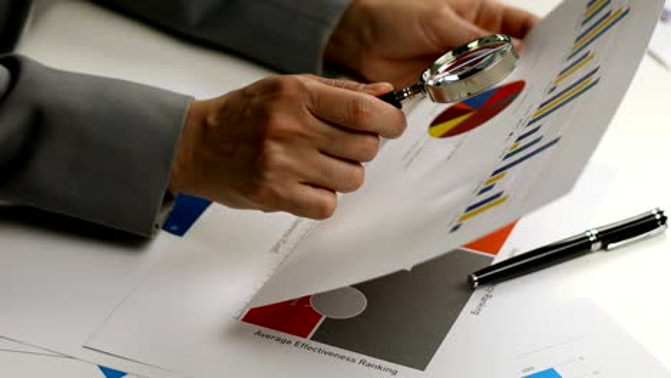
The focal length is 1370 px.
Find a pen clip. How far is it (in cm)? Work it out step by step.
Pixel: (635, 238)
Edge pixels: (604, 248), (664, 228)
Size in the image = √((664 - 604)² + (248 - 228)²) = 63 px
Real size ≈ 3.9 cm
Depth = focal length × real size / size in the image = 1370 × 3.9 / 63 = 84.8 cm
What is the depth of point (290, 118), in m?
0.835
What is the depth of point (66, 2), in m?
1.098
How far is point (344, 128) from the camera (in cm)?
83.5
